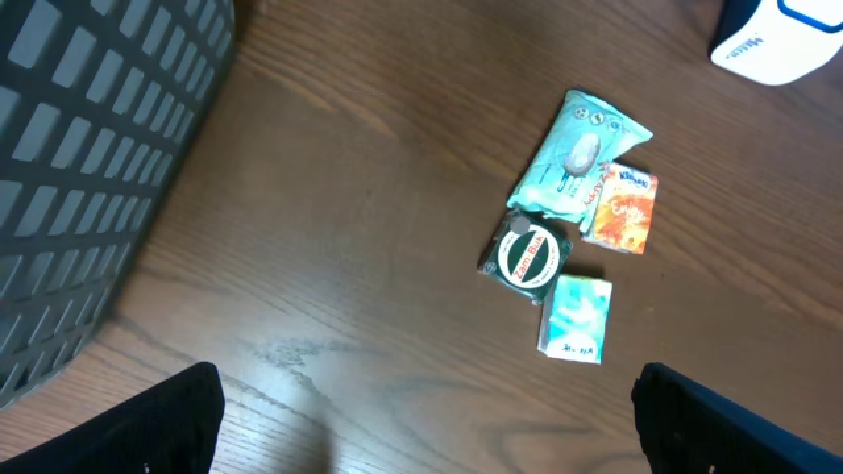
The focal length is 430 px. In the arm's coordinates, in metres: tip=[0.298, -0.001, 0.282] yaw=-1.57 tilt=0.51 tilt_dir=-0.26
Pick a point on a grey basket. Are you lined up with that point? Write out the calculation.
Grey basket: pixel (115, 65)
Going straight down, the gripper lands at: (376, 286)
Offset right in the picture ≈ -0.139 m
Offset up in the picture ≈ 0.123 m
Picture right, in the arm's axes = (cos(yaw), sin(yaw)) = (cos(-1.57), sin(-1.57)) = (0.001, -1.000)
Picture up, in the arm's axes = (-sin(yaw), cos(yaw)) = (1.000, 0.001)
Move = offset right · picture right + offset up · picture up = -0.139 · (0.001, -1.000) + 0.123 · (1.000, 0.001) = (0.123, 0.139) m
New position = tip + move = (0.298, -0.001) + (0.123, 0.139) = (0.421, 0.138) m
Distance to move = √(0.123² + 0.139²) = 0.186 m
Lined up (within 0.02 m)? 0.186 ≥ 0.02, so no
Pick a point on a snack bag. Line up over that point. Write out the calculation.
Snack bag: pixel (619, 231)
Going straight down, the gripper lands at: (376, 286)
Offset right in the picture ≈ 0.213 m
Offset up in the picture ≈ 0.053 m
Picture right, in the arm's axes = (cos(yaw), sin(yaw)) = (cos(-1.57), sin(-1.57)) = (0.001, -1.000)
Picture up, in the arm's axes = (-sin(yaw), cos(yaw)) = (1.000, 0.001)
Move = offset right · picture right + offset up · picture up = 0.213 · (0.001, -1.000) + 0.053 · (1.000, 0.001) = (0.053, -0.213) m
New position = tip + move = (0.298, -0.001) + (0.053, -0.213) = (0.351, -0.214) m
Distance to move = √(0.053² + (-0.213)²) = 0.219 m
Already lined up (within 0.02 m)? 0.219 ≥ 0.02, so no
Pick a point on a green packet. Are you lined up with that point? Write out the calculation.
Green packet: pixel (524, 256)
Going straight down, the gripper lands at: (376, 286)
Offset right in the picture ≈ 0.128 m
Offset up in the picture ≈ 0.030 m
Picture right, in the arm's axes = (cos(yaw), sin(yaw)) = (cos(-1.57), sin(-1.57)) = (0.001, -1.000)
Picture up, in the arm's axes = (-sin(yaw), cos(yaw)) = (1.000, 0.001)
Move = offset right · picture right + offset up · picture up = 0.128 · (0.001, -1.000) + 0.030 · (1.000, 0.001) = (0.030, -0.128) m
New position = tip + move = (0.298, -0.001) + (0.030, -0.128) = (0.328, -0.129) m
Distance to move = √(0.030² + (-0.128)²) = 0.131 m
Lined up (within 0.02 m)? 0.131 ≥ 0.02, so no
